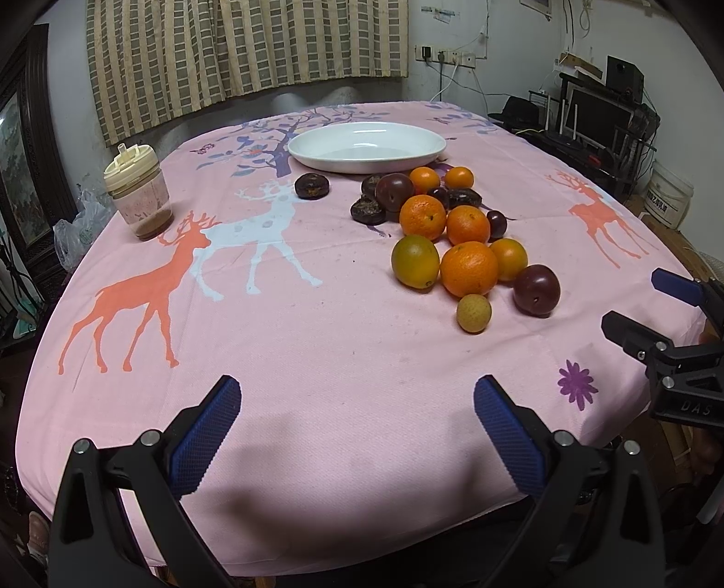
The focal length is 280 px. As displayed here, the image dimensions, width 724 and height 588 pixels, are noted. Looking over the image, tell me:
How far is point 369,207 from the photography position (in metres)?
0.28

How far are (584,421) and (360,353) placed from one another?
15.3 centimetres

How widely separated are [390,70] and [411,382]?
1267 millimetres

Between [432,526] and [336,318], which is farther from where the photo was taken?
[336,318]

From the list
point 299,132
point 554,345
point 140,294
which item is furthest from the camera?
point 299,132

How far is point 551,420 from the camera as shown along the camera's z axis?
0.12m

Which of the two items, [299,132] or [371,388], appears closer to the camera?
[371,388]

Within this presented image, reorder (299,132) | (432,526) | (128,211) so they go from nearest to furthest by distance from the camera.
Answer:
(432,526) < (128,211) < (299,132)

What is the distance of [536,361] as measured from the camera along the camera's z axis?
0.493 feet

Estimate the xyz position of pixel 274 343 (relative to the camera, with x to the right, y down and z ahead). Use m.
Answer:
(-0.060, 0.033, 0.185)

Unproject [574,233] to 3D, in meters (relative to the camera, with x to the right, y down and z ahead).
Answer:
(0.260, -0.076, 0.270)

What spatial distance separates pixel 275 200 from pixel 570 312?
0.34 metres

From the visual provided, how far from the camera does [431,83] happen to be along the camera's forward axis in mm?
1076

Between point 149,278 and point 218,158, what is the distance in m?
0.37

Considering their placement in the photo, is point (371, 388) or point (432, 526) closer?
point (432, 526)

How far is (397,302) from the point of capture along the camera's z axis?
0.21 meters

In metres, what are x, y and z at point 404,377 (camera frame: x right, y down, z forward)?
(0.025, 0.049, 0.159)

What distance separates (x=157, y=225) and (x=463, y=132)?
61.7cm

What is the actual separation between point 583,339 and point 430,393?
5.04 inches

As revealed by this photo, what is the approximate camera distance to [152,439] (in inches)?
2.31

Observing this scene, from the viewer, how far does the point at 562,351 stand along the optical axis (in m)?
0.15

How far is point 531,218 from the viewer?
294mm

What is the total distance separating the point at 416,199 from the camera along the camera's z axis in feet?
0.80
